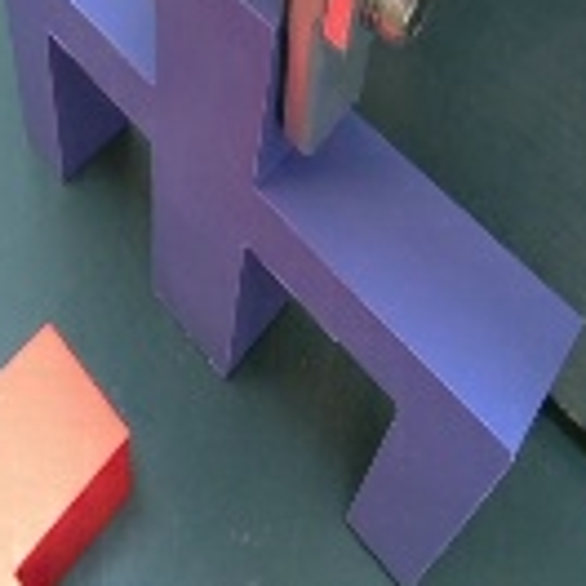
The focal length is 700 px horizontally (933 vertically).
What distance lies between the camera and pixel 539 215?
20.6 centimetres

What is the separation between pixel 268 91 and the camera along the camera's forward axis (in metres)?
0.13

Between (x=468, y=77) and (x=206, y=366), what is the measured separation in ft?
0.33

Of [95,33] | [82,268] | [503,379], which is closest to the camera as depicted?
[503,379]

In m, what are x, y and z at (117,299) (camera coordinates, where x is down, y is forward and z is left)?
(0.002, 0.207, 0.053)

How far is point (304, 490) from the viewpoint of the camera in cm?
19.6

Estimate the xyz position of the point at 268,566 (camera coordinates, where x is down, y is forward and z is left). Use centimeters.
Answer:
(5.3, 18.6, 0.7)

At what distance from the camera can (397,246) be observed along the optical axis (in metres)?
0.14

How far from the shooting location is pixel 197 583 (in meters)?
0.18

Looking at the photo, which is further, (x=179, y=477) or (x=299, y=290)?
(x=179, y=477)

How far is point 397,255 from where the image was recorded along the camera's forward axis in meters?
0.14

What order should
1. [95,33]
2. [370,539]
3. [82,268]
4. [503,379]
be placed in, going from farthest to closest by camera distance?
[82,268]
[370,539]
[95,33]
[503,379]

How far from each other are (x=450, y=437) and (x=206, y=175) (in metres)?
0.07

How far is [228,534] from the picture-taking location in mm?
187

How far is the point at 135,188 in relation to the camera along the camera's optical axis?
22.4 cm

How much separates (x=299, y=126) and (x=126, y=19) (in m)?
0.06

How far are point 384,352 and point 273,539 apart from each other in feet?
0.22

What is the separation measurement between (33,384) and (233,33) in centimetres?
8.0

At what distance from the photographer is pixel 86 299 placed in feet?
0.67

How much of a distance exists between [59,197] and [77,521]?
0.09m

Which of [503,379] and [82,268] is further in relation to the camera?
[82,268]

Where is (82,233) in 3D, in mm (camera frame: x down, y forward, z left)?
(-14, 214, 67)

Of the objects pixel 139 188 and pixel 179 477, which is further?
pixel 139 188
